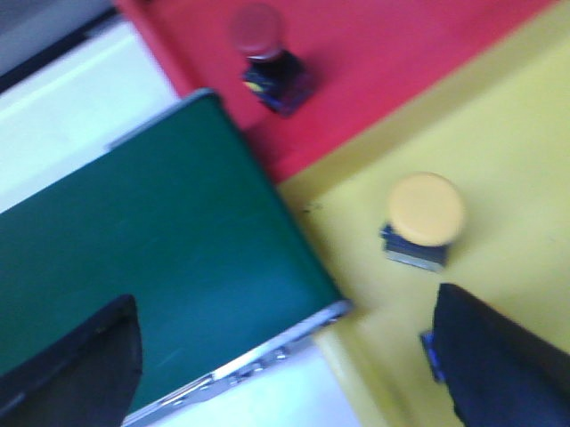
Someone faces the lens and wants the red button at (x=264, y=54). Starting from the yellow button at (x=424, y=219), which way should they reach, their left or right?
Right.
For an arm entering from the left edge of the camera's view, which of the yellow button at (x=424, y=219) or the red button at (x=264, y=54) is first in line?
The red button.
